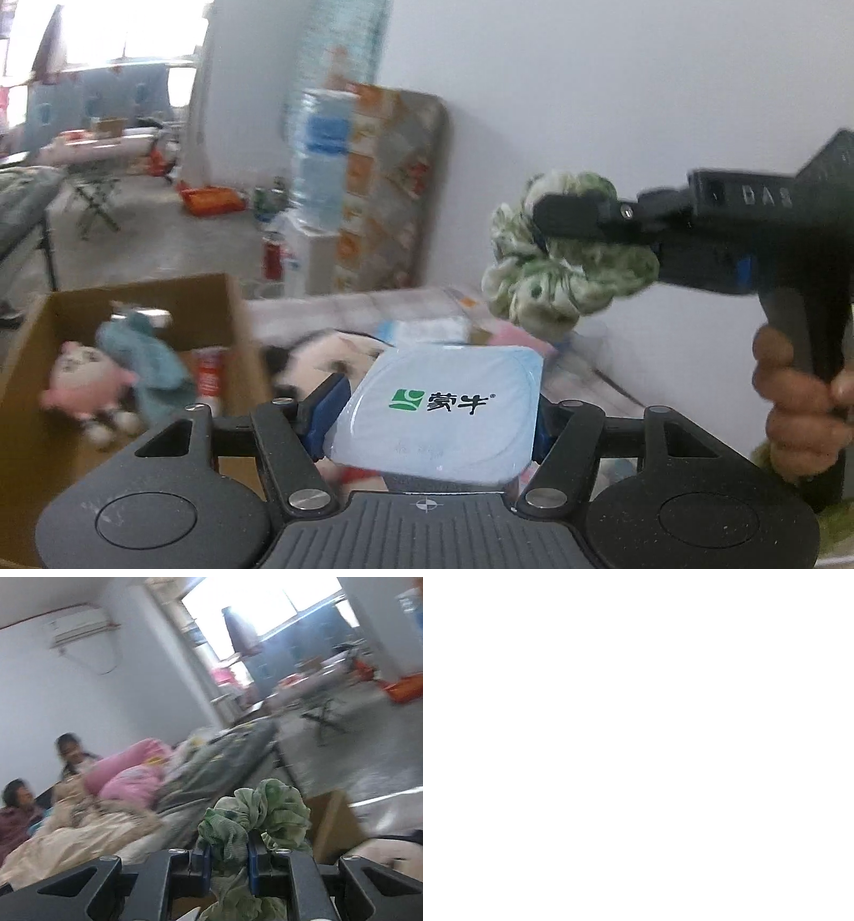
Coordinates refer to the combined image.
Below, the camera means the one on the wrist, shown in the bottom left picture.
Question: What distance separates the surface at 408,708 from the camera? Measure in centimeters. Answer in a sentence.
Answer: Relative to the camera, the surface at 408,708 sits at a depth of 183.5 cm.

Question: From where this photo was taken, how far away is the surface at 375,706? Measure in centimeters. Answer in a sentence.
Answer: Looking through the camera, the surface at 375,706 is about 225.3 cm away.

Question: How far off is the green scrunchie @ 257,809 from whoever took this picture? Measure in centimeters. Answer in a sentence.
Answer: In camera coordinates, the green scrunchie @ 257,809 has a depth of 12.0 cm.

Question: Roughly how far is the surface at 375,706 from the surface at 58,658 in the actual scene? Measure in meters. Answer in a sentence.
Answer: Measured point to point, the surface at 375,706 and the surface at 58,658 are 2.980 m apart.

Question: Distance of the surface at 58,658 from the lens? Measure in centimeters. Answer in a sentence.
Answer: Measured from the camera, the surface at 58,658 is 282.3 cm away.

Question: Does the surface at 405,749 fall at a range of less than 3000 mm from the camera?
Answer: yes

